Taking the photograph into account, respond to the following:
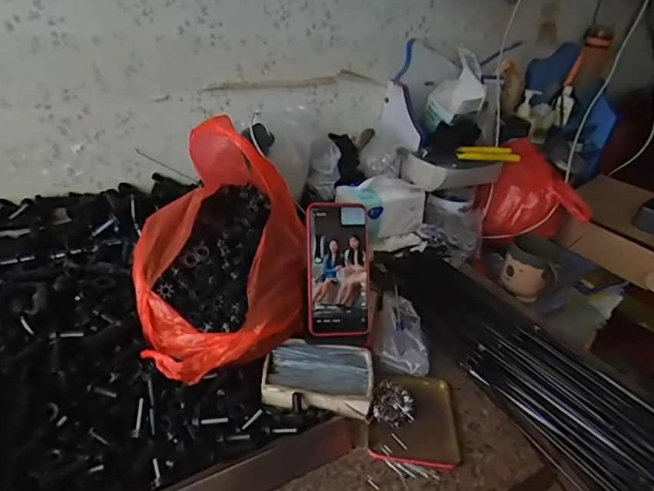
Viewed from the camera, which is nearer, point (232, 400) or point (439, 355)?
point (232, 400)

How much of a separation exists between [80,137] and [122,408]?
1.465 ft

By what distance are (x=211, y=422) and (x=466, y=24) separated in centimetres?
96.7

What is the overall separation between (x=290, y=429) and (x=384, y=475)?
4.30 inches

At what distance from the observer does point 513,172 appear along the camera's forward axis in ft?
3.101

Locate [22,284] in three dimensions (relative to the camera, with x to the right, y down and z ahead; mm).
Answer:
(-364, 47, 555)

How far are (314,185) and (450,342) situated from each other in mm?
373

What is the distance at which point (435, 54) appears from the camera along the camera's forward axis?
3.298ft

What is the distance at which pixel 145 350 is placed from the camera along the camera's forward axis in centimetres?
51.0

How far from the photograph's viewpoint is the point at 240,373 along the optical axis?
1.788 ft

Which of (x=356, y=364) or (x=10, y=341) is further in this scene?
(x=356, y=364)

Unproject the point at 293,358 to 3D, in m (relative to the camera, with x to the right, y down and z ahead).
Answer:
(-0.042, 0.141, 0.578)

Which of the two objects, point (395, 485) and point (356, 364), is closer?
point (395, 485)

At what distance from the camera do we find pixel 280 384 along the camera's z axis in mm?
531

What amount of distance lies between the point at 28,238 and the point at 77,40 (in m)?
0.293

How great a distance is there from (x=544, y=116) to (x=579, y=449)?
3.007 ft

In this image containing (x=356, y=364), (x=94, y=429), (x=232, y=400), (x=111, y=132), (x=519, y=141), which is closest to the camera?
(x=94, y=429)

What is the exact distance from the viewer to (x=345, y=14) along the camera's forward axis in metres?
0.848

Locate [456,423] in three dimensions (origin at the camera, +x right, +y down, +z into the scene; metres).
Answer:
(0.154, 0.211, 0.551)

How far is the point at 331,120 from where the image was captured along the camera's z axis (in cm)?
95.3

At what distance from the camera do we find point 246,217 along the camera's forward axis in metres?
0.633

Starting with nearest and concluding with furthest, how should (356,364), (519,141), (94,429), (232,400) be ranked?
(94,429) → (232,400) → (356,364) → (519,141)

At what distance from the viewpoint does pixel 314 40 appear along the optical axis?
2.795 feet
